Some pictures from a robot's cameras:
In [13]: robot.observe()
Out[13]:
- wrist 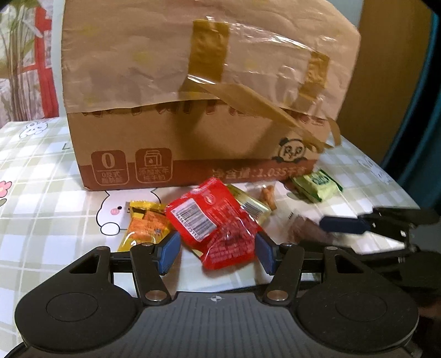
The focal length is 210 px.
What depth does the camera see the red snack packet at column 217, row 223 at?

172mm.

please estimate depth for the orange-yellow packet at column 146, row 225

Looks like 163mm.

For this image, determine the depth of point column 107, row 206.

The depth is 187mm.

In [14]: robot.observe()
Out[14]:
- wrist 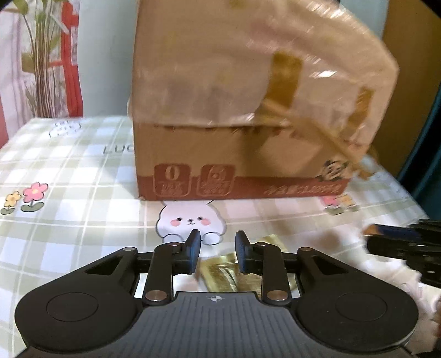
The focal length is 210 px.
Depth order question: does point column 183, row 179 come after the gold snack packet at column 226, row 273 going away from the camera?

Yes.

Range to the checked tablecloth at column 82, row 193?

Somewhere near 207mm.

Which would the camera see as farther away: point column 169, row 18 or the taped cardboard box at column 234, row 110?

The taped cardboard box at column 234, row 110 is deeper.

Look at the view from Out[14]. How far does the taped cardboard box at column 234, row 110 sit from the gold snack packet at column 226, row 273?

Straight line: 139mm.

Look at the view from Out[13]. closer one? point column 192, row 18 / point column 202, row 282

Point column 192, row 18, it seems.

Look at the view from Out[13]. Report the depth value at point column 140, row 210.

I'd say 177mm.

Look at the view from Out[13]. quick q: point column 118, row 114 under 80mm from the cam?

No.

